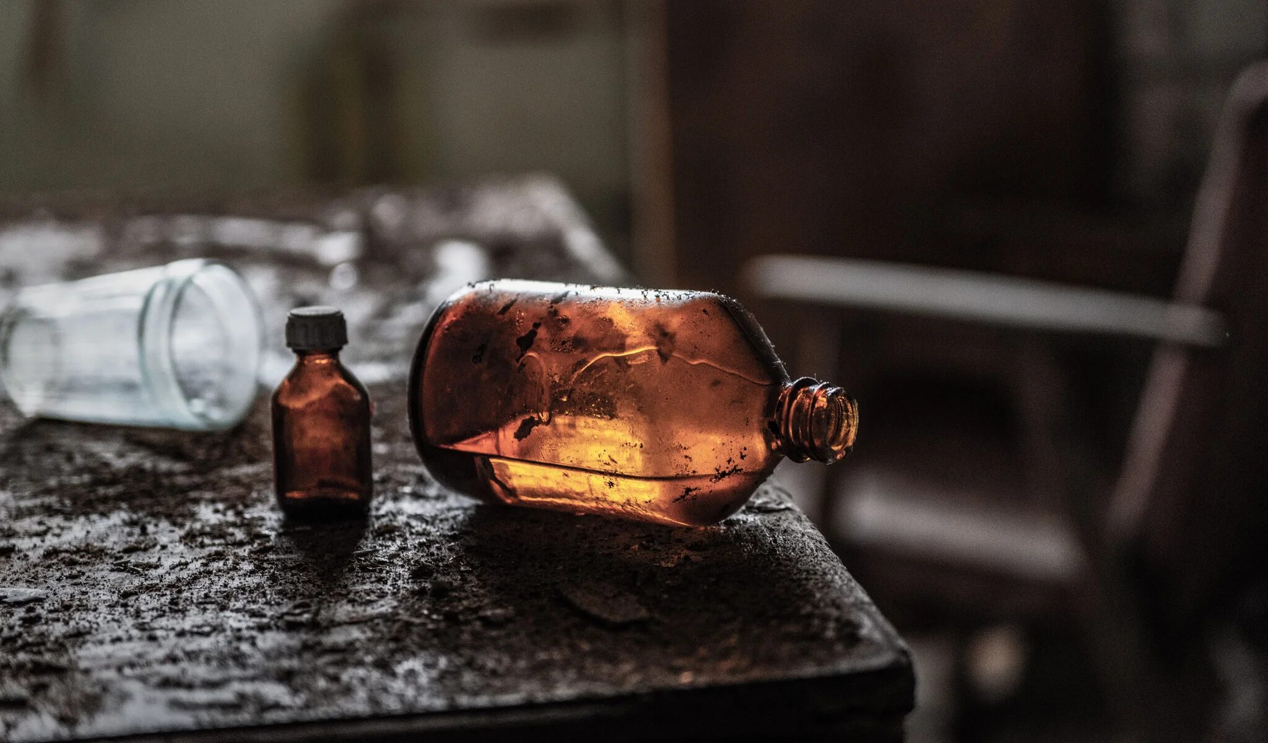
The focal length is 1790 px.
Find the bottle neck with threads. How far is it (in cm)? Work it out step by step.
Pixel: (814, 421)
Edge pixels: (775, 406), (854, 436)
Size in the image = √((854 - 775)² + (436 - 406)²) = 85 px
True size ≈ 2.7 cm
Depth = focal length × true size / size in the image = 1790 × 2.7 / 85 = 56.9 cm
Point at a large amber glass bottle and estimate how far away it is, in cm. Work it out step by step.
Pixel: (612, 402)
Edge pixels: (410, 383), (855, 425)
Size in the image = √((855 - 410)² + (425 - 383)²) = 447 px
True size ≈ 14.8 cm
Depth = focal length × true size / size in the image = 1790 × 14.8 / 447 = 59.3 cm
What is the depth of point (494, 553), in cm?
60.5
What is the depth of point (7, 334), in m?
0.788
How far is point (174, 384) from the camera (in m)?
0.729
